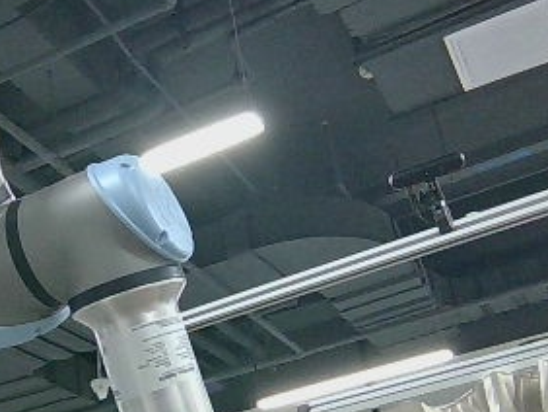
the point at (545, 374)-the point at (102, 251) closer to camera = the point at (102, 251)
depth to the point at (100, 243) = 809 millimetres
the point at (521, 362)–the point at (545, 374) distance = 87 millimetres
